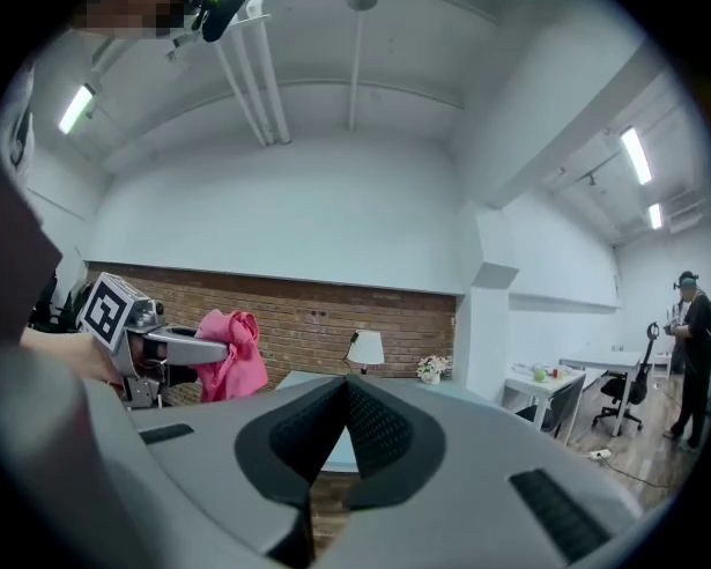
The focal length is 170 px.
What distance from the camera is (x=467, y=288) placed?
117.6cm

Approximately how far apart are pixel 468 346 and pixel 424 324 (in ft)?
1.168

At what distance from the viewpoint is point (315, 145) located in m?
1.332

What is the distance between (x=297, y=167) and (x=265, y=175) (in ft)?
0.943

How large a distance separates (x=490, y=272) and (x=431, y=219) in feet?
1.954

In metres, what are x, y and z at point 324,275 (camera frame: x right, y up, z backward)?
(-0.204, 0.057, -1.127)

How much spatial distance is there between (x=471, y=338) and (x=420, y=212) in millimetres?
1011

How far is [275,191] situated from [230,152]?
0.898 metres

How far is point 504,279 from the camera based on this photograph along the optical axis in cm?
110.6

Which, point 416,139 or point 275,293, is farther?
point 416,139

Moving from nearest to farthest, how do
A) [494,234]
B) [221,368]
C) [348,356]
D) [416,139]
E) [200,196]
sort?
[221,368] < [348,356] < [494,234] < [200,196] < [416,139]

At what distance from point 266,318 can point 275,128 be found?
5.662 feet

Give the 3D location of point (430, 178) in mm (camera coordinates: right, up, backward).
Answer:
(672, 939, -1354)

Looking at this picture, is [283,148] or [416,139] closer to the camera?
[283,148]

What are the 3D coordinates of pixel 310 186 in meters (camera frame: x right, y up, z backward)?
(-0.350, 0.769, -1.241)

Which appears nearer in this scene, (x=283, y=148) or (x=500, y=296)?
(x=500, y=296)

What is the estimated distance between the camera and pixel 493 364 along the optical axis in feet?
3.418

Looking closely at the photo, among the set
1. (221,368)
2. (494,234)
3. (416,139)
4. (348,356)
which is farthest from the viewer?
(416,139)

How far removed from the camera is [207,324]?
185mm

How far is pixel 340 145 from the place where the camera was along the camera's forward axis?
4.423ft

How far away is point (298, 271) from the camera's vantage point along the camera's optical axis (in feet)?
3.672

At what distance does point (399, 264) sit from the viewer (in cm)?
118.6

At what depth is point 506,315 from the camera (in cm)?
112.2
